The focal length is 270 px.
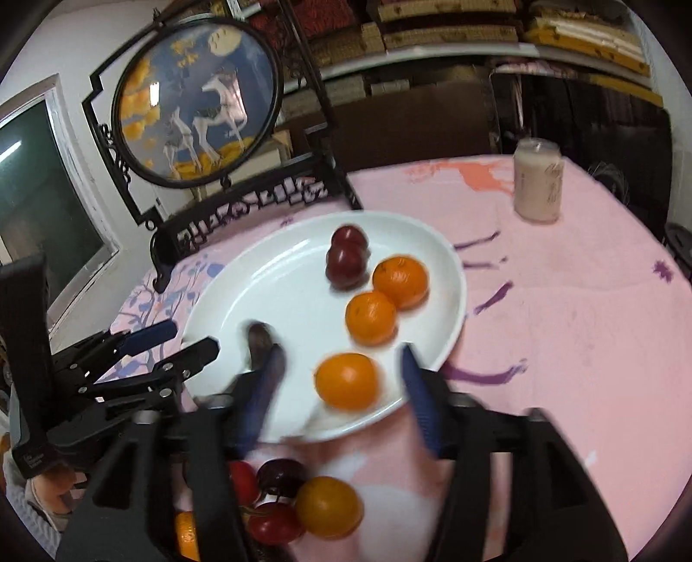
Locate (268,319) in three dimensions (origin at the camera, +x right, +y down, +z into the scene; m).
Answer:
(-0.071, 0.036, 0.249)

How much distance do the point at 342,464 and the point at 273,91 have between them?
0.455 m

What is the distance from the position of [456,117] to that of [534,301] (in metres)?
0.922

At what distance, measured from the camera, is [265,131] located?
35.5 cm

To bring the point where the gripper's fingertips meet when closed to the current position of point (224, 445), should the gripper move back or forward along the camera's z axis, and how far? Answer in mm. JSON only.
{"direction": "back", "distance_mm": 69}

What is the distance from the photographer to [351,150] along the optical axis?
3.318 feet

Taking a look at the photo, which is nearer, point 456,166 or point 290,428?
point 290,428

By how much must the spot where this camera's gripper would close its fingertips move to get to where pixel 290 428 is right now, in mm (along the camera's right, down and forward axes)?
(-34, 57, 20)

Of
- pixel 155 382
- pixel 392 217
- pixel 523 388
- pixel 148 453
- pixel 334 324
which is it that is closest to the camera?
pixel 148 453

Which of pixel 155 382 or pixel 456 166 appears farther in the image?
pixel 456 166

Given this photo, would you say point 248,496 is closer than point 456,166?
Yes

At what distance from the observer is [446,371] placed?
164mm

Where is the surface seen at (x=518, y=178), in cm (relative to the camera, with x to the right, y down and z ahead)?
(20.3, -11.9, 24.0)

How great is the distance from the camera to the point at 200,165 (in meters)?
0.360

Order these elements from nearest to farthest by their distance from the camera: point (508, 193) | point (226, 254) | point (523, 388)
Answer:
point (523, 388)
point (508, 193)
point (226, 254)

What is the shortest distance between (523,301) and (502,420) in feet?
0.481

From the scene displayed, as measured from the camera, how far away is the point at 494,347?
0.161 metres

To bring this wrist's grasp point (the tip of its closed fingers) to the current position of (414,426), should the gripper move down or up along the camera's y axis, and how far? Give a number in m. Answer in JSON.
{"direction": "down", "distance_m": 0.052}

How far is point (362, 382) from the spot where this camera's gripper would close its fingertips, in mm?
23

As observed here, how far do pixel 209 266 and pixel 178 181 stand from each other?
0.520ft

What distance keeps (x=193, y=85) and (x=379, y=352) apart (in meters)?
0.450

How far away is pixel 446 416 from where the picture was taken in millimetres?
73

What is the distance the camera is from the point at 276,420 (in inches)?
6.33

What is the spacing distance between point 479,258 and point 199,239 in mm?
459

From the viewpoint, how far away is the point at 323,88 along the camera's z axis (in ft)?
1.054

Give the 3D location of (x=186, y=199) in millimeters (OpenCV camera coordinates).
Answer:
(-890, -475, 1284)

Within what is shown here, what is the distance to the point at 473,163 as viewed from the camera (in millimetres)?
417
